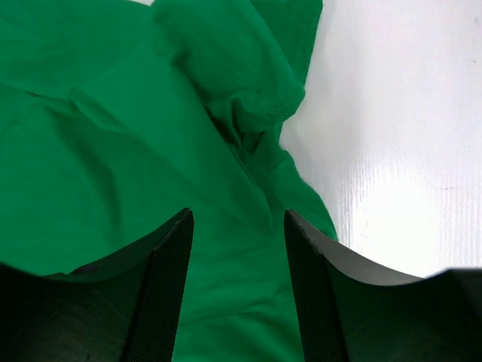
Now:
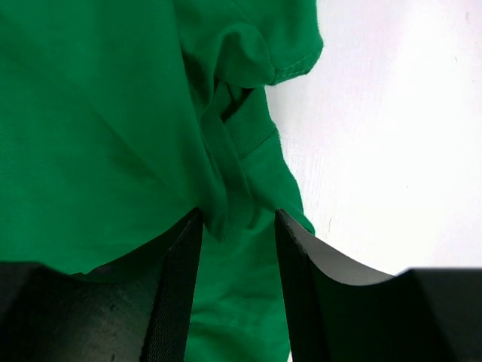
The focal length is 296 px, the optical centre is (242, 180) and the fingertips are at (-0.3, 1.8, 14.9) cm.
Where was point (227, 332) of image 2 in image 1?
[281, 320]
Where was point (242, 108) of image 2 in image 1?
[260, 144]
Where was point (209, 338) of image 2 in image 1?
[267, 324]
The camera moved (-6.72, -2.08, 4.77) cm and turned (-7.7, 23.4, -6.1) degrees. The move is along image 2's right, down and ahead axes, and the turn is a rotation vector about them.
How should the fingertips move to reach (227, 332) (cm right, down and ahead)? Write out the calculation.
Match in image 1: (281, 320)
Lens distortion: small
Corrected for the turn = (281, 320) rotated by (7.7, -23.4, 6.1) degrees = (146, 275)
Shift in x = 146 - 227 = -81 px
Pixels from centre = 146 - 242 = -96 px
Depth = (focal length × move right - pixels from centre × move ahead) / shift = (296 × (-6.72) - (-96) × 4.77) / (-81) = (-1989.12 - (-457.92)) / (-81) = -1531.2 / (-81) = 18.9 cm
Right of the camera = (x - centre x) × depth / focal length = (227 - 242) × 18.9 / 296 = -1.0 cm
Down from the camera = (y - centre y) × depth / focal length = (332 - 180) × 18.9 / 296 = 9.7 cm
Offset = (right, down, depth) - fingertips = (-1.0, 9.7, 18.9) - (-0.3, 1.8, 14.9) = (-0.7, 7.9, 4.0) cm
Would the fingertips close on that exact spot? no
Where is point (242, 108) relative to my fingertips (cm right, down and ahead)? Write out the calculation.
Match in image 1: (260, 144)
Lens distortion: small
Corrected for the turn = (260, 144) rotated by (7.7, -23.4, 6.1) degrees = (140, 94)
Shift in x = 140 - 242 = -102 px
Pixels from centre = 140 - 242 = -102 px
Depth = (focal length × move right - pixels from centre × move ahead) / shift = (296 × (-6.72) - (-102) × 4.77) / (-102) = (-1989.12 - (-486.54)) / (-102) = -1502.58 / (-102) = 14.7 cm
Right of the camera = (x - centre x) × depth / focal length = (242 - 242) × 14.7 / 296 = 0.0 cm
Down from the camera = (y - centre y) × depth / focal length = (108 - 180) × 14.7 / 296 = -3.6 cm
Offset = (right, down, depth) - fingertips = (0.0, -3.6, 14.7) - (-0.3, 1.8, 14.9) = (0.3, -5.4, -0.2) cm
Would the fingertips close on that exact spot? no
